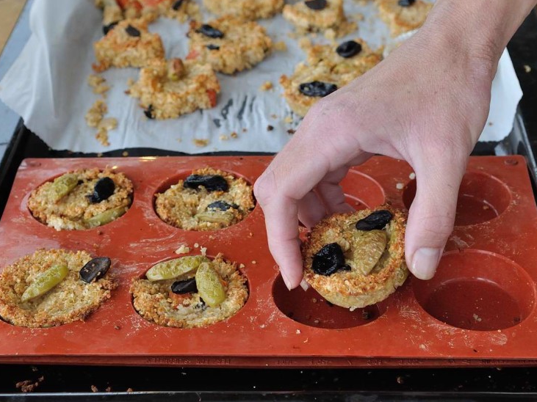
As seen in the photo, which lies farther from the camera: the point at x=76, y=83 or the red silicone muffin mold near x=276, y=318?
the point at x=76, y=83
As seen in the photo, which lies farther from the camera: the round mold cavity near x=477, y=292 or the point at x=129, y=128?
the point at x=129, y=128
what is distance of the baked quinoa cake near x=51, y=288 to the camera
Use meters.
0.510 m
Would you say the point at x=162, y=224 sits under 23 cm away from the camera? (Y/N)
N
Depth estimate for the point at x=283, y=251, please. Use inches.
18.5 in
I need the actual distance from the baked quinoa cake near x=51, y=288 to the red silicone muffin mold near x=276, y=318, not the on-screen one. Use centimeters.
11.2 cm
